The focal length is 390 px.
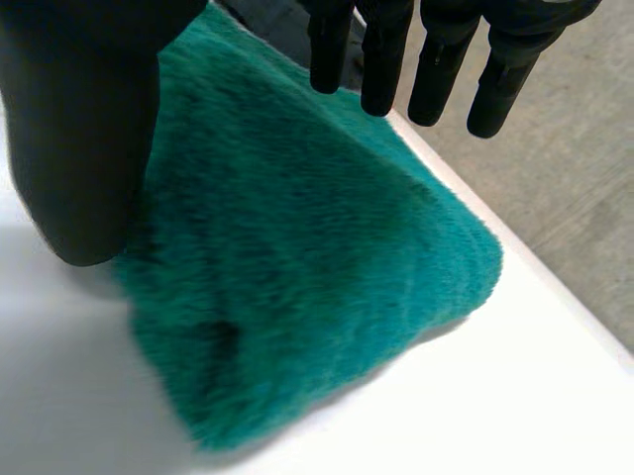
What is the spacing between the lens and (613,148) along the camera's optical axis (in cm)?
57.2

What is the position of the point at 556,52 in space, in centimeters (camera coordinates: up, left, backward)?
(29.9, -40.0, -63.6)

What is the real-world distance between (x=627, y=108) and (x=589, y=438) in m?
0.544

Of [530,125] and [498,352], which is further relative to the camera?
[530,125]

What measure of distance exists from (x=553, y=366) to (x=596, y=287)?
38.1 cm

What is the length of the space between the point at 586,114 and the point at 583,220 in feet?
0.543

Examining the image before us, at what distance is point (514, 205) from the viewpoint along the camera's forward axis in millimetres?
658

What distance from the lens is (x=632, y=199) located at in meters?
0.551

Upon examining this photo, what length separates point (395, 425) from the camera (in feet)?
0.454

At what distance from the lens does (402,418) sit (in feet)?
0.469

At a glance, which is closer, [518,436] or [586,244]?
[518,436]

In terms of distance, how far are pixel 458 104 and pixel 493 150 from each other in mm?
123

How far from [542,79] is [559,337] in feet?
1.621

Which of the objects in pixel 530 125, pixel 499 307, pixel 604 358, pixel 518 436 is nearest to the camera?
pixel 518 436

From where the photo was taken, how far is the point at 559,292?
51.5cm

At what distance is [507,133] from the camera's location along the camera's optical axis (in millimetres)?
677

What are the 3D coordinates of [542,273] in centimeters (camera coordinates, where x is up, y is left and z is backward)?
(-5.4, -31.4, -53.3)

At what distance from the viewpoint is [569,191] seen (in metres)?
0.605

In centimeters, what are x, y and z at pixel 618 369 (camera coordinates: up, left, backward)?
(-14.1, -31.7, -40.2)

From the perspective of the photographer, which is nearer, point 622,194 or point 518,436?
point 518,436

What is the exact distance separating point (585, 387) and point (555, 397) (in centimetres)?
7.3

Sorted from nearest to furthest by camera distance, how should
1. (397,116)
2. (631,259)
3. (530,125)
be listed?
(631,259), (530,125), (397,116)

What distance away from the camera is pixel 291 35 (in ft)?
1.499
